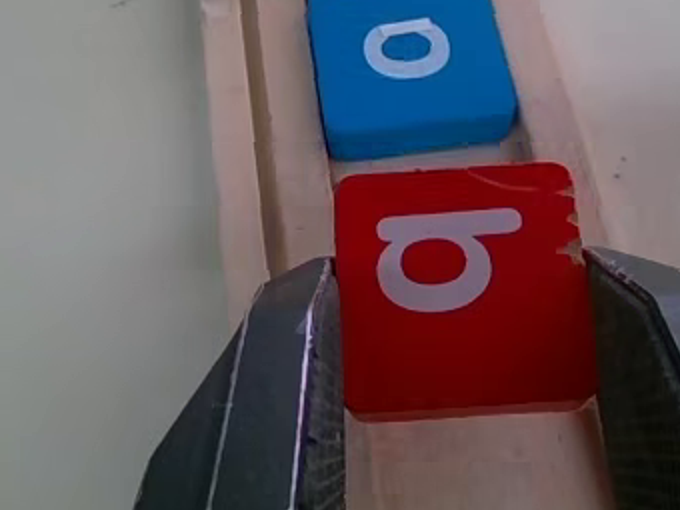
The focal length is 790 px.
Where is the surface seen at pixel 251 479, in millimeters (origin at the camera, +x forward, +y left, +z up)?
(63, 7, -18)

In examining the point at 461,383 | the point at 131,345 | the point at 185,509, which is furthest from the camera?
the point at 131,345

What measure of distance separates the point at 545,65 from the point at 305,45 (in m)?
0.04

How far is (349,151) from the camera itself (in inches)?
5.15

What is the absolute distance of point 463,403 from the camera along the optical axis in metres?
0.09

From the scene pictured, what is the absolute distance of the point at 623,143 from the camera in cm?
13.2

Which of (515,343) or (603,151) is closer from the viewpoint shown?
(515,343)

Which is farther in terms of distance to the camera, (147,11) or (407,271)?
(147,11)

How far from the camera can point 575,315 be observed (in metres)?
0.09

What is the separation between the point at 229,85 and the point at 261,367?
77mm

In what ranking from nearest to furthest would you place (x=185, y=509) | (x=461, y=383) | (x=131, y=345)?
(x=185, y=509) < (x=461, y=383) < (x=131, y=345)

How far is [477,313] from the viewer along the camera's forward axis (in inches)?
3.77

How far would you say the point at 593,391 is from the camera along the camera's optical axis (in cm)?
9.0

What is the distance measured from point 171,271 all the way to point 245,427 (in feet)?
0.22

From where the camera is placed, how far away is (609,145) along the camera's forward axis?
0.434 feet

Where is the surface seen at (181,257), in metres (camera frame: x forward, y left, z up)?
(0.130, 0.026, 0.000)

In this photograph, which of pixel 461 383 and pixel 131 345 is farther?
pixel 131 345

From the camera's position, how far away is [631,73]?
0.14 meters

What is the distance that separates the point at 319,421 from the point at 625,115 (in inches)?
3.57

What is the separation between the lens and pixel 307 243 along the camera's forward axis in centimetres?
12.5

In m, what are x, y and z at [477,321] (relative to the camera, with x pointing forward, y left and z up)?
(0.095, -0.017, -0.008)

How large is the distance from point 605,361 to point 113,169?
0.293 feet

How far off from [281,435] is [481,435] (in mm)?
54
